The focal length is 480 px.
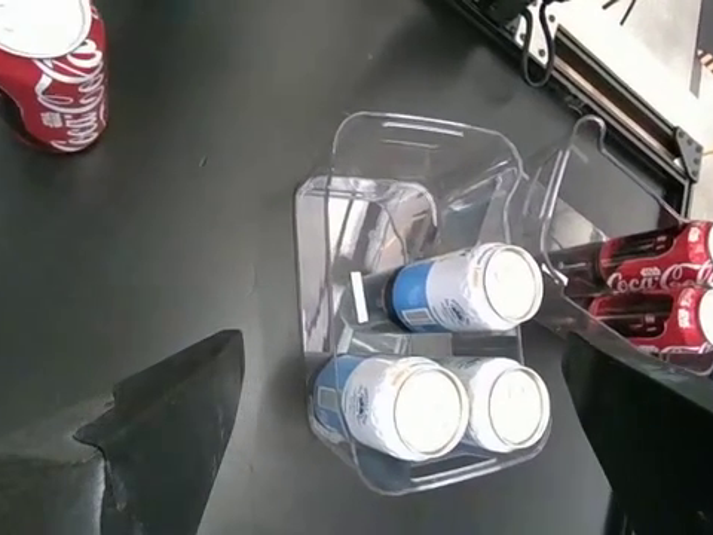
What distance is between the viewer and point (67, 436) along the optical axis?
0.198ft

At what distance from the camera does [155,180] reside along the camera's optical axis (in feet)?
1.213

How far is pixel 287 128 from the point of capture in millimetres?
428

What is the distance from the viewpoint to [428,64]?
0.515 m

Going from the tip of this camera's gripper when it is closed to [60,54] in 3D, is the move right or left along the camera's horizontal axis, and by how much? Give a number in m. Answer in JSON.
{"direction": "left", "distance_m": 0.156}

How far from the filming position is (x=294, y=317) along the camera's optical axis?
406 millimetres

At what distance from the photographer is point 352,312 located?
42.8 centimetres

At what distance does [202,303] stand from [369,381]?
14.6 centimetres

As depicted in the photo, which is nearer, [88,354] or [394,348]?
[88,354]

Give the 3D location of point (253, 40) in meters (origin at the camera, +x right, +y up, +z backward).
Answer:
(-0.092, 0.200, -0.425)

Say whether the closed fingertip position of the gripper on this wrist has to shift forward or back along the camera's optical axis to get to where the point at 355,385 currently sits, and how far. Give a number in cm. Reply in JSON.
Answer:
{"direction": "forward", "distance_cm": 22.1}

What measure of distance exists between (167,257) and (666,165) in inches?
25.38

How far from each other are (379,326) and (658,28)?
2767 mm

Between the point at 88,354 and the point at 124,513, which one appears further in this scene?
the point at 88,354

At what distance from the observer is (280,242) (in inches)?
16.11

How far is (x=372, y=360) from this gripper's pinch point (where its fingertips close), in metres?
0.239

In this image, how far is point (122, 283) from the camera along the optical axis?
0.349m

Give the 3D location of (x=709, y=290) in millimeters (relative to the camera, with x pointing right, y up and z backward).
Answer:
(339, -22, -461)

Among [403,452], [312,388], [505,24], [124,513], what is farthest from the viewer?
[505,24]

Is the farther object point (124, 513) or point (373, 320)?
point (373, 320)

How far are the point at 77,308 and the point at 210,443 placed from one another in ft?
0.978

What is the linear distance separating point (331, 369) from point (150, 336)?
0.138m

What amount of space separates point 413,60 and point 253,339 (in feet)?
1.092

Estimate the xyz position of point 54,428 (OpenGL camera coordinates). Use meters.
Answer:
(-0.040, -0.021, -0.062)

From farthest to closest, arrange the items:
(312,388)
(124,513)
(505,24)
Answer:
(505,24) > (312,388) > (124,513)

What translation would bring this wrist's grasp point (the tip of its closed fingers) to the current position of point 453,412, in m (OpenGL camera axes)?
(0.053, -0.076, -0.205)

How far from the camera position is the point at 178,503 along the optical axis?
3.00 inches
